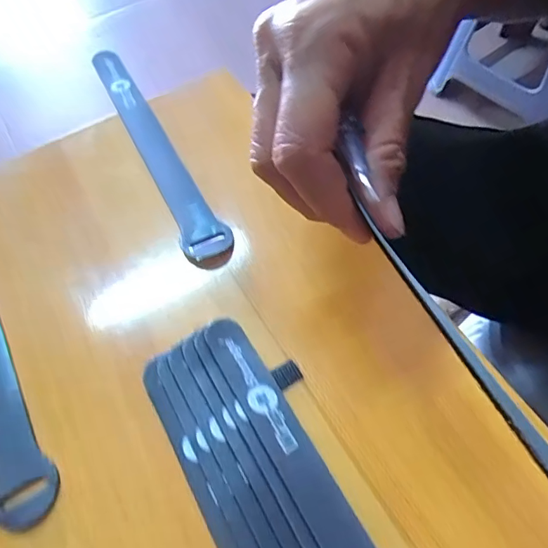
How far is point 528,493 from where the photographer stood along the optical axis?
0.178 m

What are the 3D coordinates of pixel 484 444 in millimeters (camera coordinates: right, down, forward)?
(85, 69, 190)

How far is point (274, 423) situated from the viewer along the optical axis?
19.6 cm

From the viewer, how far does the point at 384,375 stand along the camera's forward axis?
209 mm

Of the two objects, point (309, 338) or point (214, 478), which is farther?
point (309, 338)

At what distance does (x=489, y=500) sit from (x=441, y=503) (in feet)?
0.058

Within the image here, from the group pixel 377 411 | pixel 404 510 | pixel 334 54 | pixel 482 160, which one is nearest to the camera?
pixel 334 54

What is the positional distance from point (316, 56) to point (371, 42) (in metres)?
0.022

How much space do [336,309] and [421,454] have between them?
7.4cm

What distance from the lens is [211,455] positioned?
19.2 centimetres

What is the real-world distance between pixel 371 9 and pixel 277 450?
16.7 centimetres

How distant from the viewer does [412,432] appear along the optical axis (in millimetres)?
196

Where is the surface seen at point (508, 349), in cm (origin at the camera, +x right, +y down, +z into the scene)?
(20.4, 6.6, 41.2)

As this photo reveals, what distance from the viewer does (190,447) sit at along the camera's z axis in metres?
0.195

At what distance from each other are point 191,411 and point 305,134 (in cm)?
12.2

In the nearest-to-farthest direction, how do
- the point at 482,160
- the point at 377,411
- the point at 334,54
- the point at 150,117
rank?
1. the point at 334,54
2. the point at 377,411
3. the point at 150,117
4. the point at 482,160

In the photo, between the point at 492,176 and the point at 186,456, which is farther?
the point at 492,176

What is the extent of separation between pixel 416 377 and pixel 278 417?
6.3 cm

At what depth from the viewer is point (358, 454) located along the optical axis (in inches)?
7.60

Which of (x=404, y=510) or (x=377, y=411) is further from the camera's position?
(x=377, y=411)

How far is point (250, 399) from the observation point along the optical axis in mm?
201

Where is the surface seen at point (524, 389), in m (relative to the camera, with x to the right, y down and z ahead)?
(0.216, 0.100, 0.407)

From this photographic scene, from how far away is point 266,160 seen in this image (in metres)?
0.177
